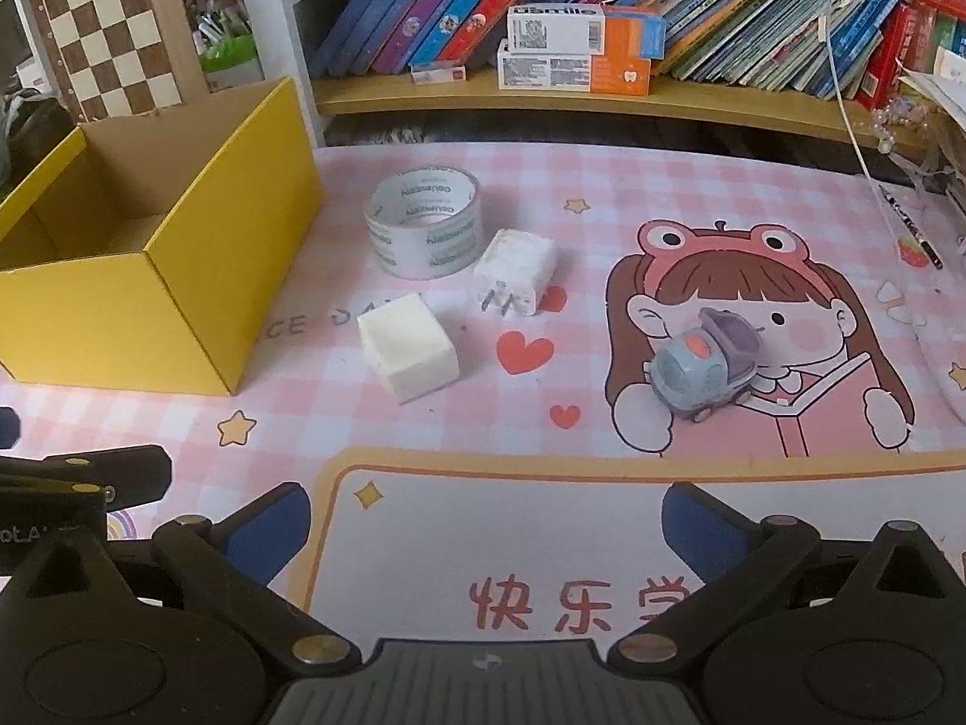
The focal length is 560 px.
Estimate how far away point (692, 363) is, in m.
0.265
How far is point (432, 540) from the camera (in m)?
0.254
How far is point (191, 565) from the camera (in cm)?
6.6
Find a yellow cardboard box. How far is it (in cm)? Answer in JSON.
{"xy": [135, 264], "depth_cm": 23.4}
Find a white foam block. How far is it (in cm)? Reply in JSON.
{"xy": [409, 348], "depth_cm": 29.7}
